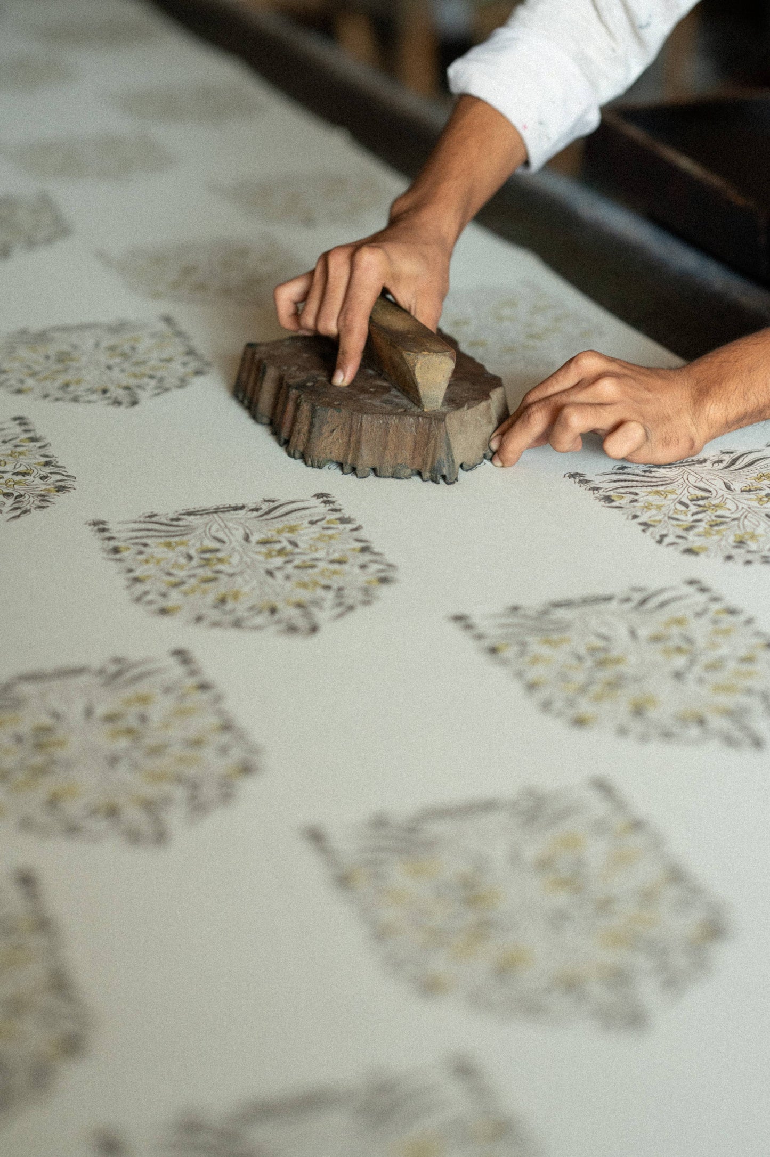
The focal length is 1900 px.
What is the depth value of the carved wooden block at (367, 412)?
I'd estimate 114.0 centimetres.
So how far away from us is the white shirt cuff in this picture?
The camera is 138.0 centimetres from the white shirt cuff.
Camera distance of the spot at (561, 848)?
About 88.0 centimetres.
does the spot at (575, 748) sit further than 200 centimetres away from the lens
Reply YES or NO.
NO.
If I'm looking through this camera, how far away is the spot at (635, 708)?
Roughly 95.8 centimetres from the viewpoint.
Measure the white shirt cuff at (529, 89) to the carved wooden block at (367, 412), straight line.
It's about 36.9 centimetres.
is the spot at (395, 597) closer than 230 centimetres to the camera
Reply YES or NO.
YES.
